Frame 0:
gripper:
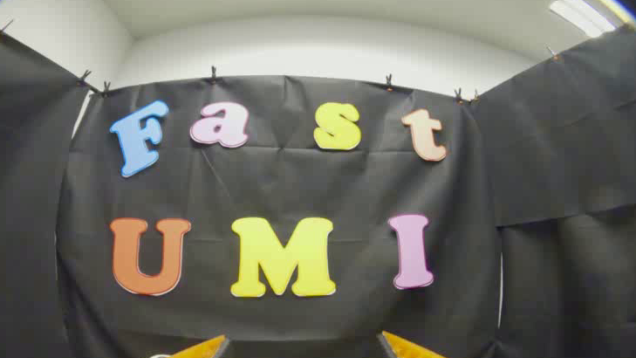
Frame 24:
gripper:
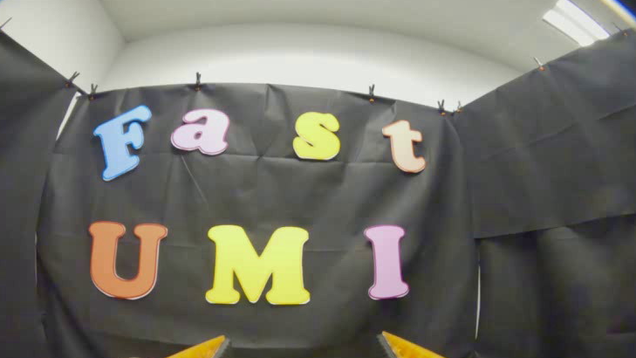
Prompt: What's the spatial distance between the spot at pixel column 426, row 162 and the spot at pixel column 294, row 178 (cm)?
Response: Approx. 61.9 cm

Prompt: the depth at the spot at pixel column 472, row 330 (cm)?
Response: Approx. 88.5 cm

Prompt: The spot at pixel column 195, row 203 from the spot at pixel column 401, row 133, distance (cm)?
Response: Approx. 97.8 cm

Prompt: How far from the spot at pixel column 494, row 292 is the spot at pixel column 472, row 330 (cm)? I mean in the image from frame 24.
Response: Approx. 20.7 cm

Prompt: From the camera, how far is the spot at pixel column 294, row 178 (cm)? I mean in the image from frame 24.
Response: Approx. 110.2 cm

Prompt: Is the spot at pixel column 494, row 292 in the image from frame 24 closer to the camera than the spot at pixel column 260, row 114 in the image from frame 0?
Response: Yes

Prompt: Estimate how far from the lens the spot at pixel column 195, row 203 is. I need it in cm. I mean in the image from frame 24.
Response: Approx. 96.7 cm

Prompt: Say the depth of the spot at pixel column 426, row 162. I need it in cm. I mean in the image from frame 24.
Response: Approx. 126.7 cm

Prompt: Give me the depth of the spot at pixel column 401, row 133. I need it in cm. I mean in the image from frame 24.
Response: Approx. 133.1 cm

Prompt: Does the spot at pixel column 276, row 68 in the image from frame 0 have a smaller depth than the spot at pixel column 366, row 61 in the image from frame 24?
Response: Yes

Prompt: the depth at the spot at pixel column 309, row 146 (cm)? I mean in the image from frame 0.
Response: Approx. 115.1 cm

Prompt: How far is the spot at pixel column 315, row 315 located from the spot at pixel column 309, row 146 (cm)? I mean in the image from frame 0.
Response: Approx. 73.2 cm

